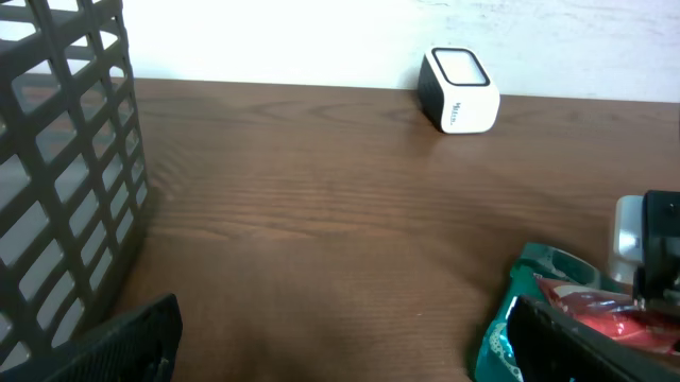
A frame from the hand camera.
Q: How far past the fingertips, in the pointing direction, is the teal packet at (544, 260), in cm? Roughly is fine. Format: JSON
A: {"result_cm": 15}
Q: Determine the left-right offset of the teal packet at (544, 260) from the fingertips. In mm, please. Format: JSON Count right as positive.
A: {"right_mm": 161}
